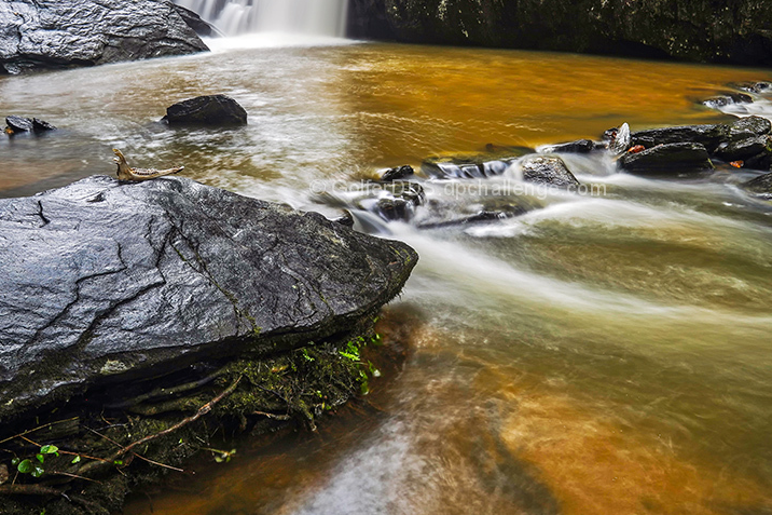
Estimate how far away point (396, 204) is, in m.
4.117
